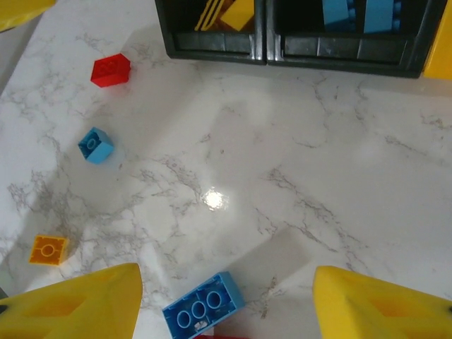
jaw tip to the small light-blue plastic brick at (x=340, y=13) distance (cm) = 23
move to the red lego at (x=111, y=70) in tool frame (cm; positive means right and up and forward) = (-15, +4, +31)
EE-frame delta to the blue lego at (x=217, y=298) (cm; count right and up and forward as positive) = (-1, -12, +9)
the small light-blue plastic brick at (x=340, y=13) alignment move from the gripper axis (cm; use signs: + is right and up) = (+9, +10)
